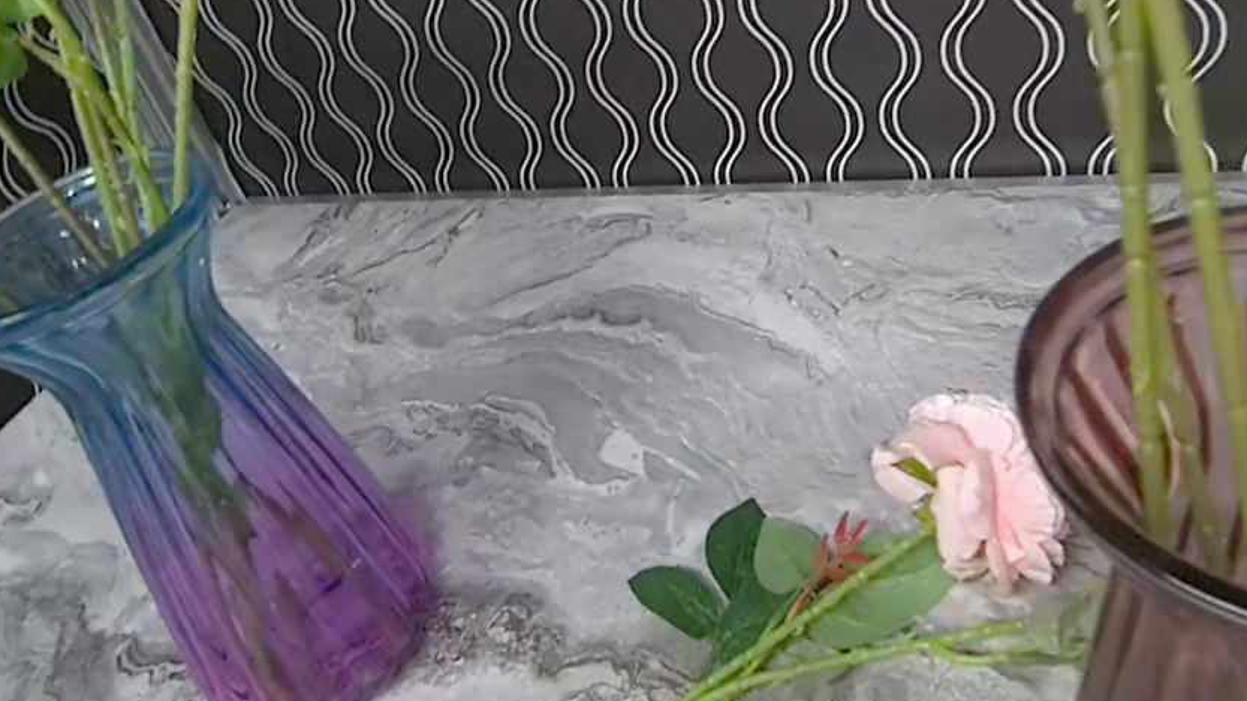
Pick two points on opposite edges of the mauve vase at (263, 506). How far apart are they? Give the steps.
True size ≈ 23.2 cm
Opposite edges: (23, 200), (396, 675)
Size in the image = sqrt((396 - 23)^2 + (675 - 200)^2) = 604 px
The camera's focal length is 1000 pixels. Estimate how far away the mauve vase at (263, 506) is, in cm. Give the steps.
Depth = focal length * true size / size in the image = 1000 * 23.2 / 604 = 38.4 cm
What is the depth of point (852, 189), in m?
0.650
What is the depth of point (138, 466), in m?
0.365
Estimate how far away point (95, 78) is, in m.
0.352
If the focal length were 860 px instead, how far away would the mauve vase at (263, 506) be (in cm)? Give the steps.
Depth = focal length * true size / size in the image = 860 * 23.2 / 604 = 33.0 cm
